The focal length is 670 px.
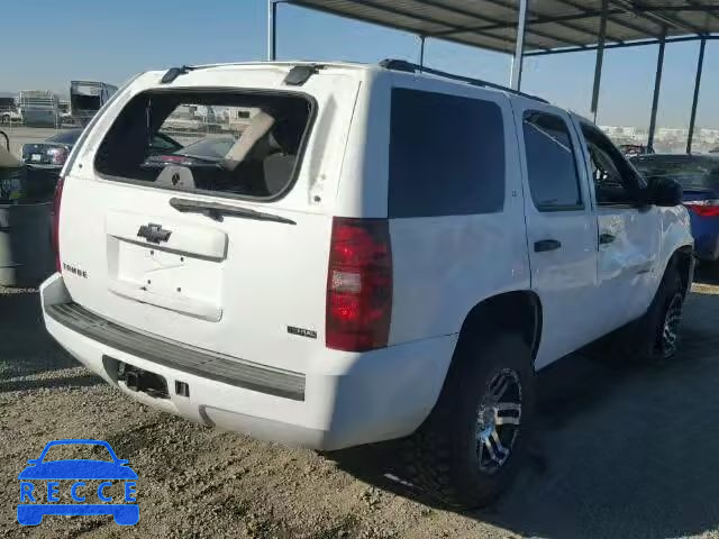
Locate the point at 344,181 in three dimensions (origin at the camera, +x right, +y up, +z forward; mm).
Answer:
(-55, 320, 2436)

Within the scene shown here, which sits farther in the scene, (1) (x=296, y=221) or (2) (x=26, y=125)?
(2) (x=26, y=125)

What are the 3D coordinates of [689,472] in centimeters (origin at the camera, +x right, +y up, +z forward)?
(183, -113, 373)

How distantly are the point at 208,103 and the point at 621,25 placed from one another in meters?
17.0

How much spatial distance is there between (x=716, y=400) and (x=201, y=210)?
402 cm

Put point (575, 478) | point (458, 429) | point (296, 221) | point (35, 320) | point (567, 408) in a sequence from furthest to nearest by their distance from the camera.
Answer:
point (35, 320) > point (567, 408) > point (575, 478) > point (458, 429) > point (296, 221)

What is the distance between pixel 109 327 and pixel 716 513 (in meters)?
3.08

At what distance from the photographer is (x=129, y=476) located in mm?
3338

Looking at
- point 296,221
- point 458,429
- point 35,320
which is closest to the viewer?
point 296,221

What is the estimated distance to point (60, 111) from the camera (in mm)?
38656

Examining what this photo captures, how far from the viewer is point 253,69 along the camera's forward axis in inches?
119

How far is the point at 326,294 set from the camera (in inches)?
96.0

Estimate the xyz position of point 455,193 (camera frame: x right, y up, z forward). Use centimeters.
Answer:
(41, 32, 287)

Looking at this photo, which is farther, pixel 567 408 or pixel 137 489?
pixel 567 408

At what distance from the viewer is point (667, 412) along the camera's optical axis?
4566 mm

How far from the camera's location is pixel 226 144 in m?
5.34

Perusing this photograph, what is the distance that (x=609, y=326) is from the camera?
4484mm

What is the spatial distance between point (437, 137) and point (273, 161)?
0.85 meters

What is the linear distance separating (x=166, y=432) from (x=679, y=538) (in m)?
2.68

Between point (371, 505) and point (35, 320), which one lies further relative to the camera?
point (35, 320)

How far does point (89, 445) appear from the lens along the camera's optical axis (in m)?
3.60

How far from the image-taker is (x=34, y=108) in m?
38.2

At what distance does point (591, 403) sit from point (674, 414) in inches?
21.1
